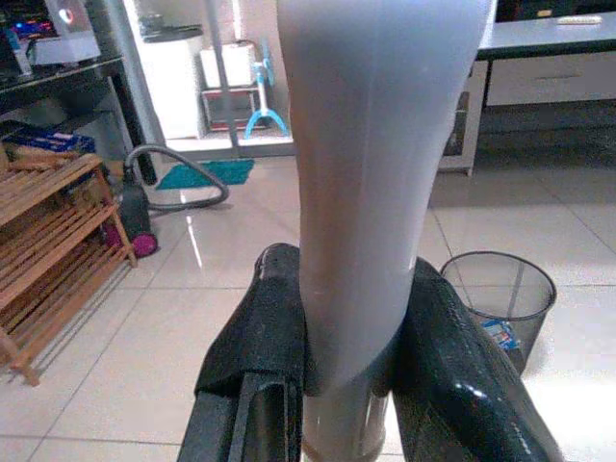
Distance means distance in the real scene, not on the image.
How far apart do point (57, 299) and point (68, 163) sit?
43.5 cm

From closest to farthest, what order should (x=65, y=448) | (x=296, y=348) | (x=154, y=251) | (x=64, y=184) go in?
(x=296, y=348) → (x=65, y=448) → (x=64, y=184) → (x=154, y=251)

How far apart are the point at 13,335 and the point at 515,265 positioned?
1.346 m

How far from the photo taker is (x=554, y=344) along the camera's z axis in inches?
37.61

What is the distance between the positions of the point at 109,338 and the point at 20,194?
454 millimetres

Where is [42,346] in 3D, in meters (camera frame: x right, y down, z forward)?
(-0.730, 0.315, 1.052)

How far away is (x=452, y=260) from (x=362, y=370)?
2.924 ft

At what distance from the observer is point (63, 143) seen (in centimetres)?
135.4

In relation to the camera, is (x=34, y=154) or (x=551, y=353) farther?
(x=34, y=154)

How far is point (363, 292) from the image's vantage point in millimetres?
60

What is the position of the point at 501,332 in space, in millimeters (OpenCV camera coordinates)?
(388, 206, 791)

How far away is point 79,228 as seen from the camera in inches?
47.49

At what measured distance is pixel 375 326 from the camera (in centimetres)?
6.5

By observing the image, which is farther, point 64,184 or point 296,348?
point 64,184

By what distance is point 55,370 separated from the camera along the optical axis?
1021mm

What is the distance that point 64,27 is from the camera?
139.6 centimetres

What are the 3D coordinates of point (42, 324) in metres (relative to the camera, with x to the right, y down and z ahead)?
(-0.805, 0.281, 1.161)

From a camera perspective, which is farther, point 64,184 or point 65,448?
point 64,184

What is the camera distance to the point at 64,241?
111.8 centimetres

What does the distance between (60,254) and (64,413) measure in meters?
0.415

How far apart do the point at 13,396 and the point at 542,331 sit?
134.3cm

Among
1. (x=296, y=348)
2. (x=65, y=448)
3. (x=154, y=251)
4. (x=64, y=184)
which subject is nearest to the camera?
(x=296, y=348)

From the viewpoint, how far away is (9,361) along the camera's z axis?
3.418 ft
